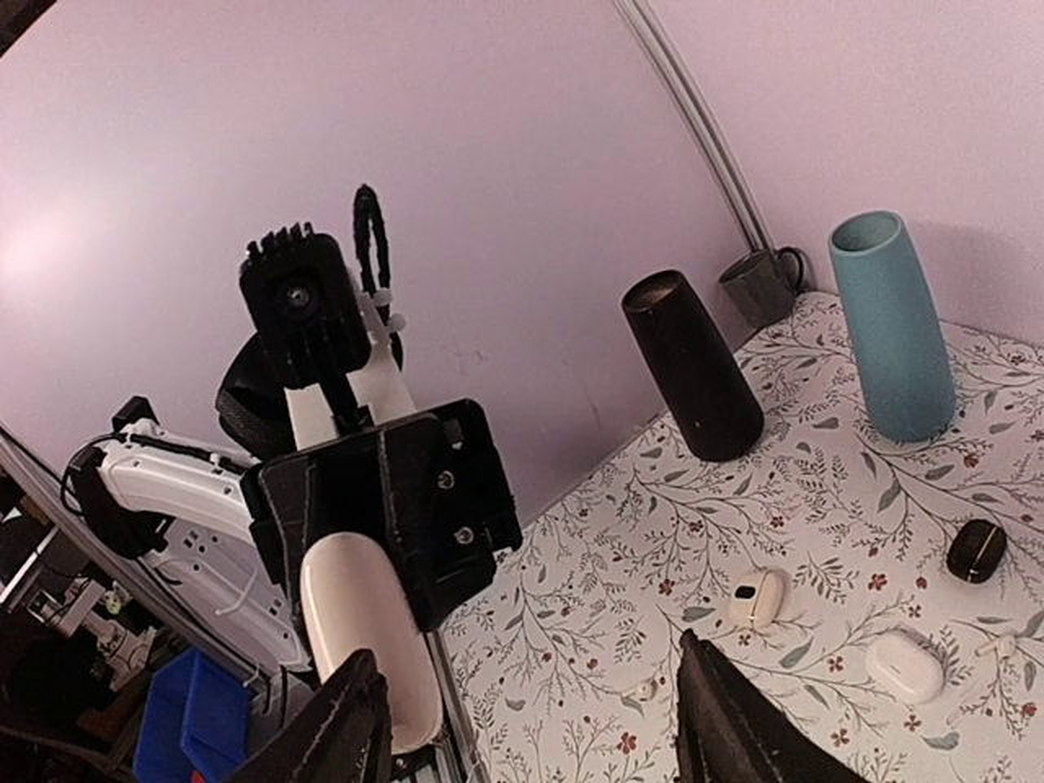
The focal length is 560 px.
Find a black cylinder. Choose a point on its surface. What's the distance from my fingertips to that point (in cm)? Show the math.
Where the fingertips would meet: pixel (531, 672), depth ≈ 9.3 cm
Black cylinder: pixel (702, 382), depth ≈ 55.0 cm
Ahead = object depth − fingertip depth = 55.0 − 9.3 = 45.7 cm
Right of the fingertips ≈ 18.1 cm
Down from the fingertips ≈ -5.8 cm
Distance = √(ahead² + right² + down²) = √(45.7² + 18.1² + (-5.8)²) = 49.5 cm
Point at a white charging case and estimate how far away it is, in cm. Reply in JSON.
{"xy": [901, 664], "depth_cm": 29.5}
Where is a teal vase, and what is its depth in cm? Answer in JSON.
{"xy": [883, 286], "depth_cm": 37.7}
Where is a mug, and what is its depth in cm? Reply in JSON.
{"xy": [762, 289], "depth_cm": 72.8}
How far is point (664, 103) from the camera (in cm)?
68.8
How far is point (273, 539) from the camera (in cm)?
19.2
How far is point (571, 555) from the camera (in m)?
0.630
